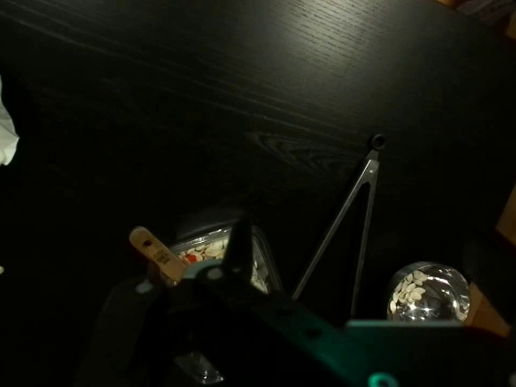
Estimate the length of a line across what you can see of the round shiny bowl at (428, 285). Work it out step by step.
Real size ≈ 11.4 cm
Opposite edges: (389, 291), (469, 291)
Size in pixels = 469 − 389 = 80 px
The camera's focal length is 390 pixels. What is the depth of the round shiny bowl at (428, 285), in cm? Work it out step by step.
Depth = focal length × real size / size in pixels = 390 × 11.4 / 80 = 55.6 cm
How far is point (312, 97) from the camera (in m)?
0.497
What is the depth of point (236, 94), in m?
0.480
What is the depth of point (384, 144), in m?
0.526
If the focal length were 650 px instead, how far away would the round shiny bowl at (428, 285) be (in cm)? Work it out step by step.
Depth = focal length × real size / size in pixels = 650 × 11.4 / 80 = 92.6 cm
